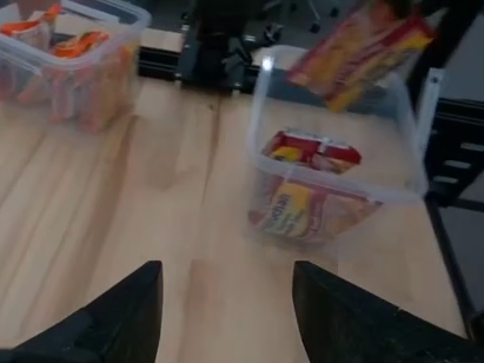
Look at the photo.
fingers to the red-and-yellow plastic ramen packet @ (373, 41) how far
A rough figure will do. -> About 0.44 m straight-line.
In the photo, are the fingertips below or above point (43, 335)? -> The fingertips appear above point (43, 335) in the photo.
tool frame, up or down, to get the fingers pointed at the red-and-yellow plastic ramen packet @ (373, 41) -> The gripper should go up.
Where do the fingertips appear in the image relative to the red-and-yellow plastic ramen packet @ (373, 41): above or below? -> The fingertips appear below the red-and-yellow plastic ramen packet @ (373, 41) in the image.
